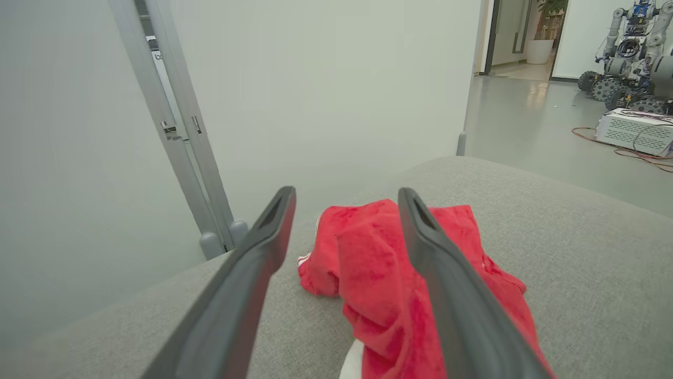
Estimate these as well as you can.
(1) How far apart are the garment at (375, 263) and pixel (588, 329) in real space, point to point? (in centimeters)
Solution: 23.9 centimeters
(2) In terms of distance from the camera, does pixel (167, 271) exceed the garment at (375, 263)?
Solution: yes
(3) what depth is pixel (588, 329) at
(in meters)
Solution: 0.220 meters
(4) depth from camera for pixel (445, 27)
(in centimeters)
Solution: 77.4 centimeters
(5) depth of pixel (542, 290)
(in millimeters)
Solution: 259 millimeters
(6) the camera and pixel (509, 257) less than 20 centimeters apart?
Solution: no
